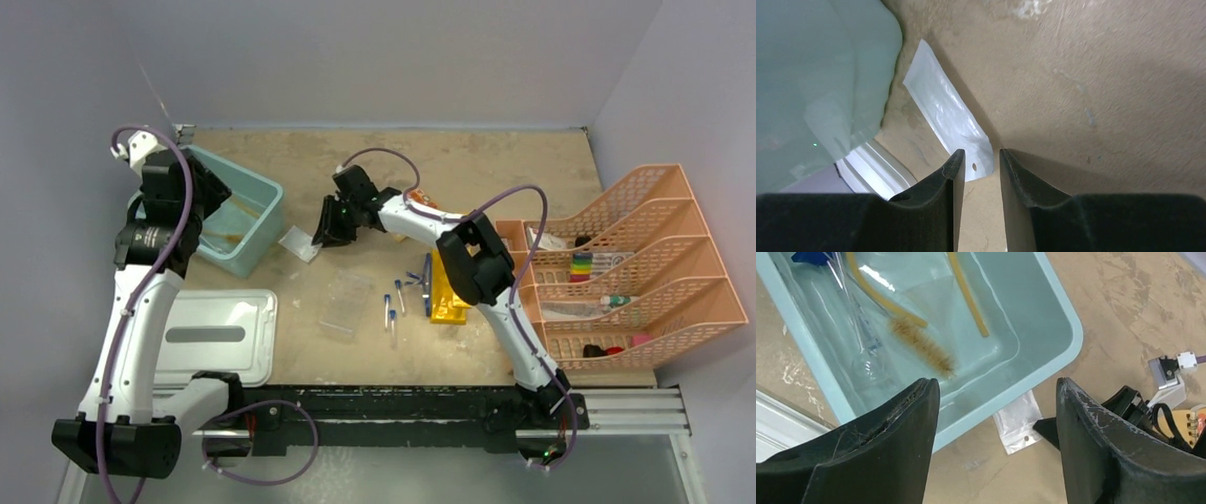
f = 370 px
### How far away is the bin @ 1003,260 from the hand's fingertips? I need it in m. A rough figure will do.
Approx. 0.26 m.

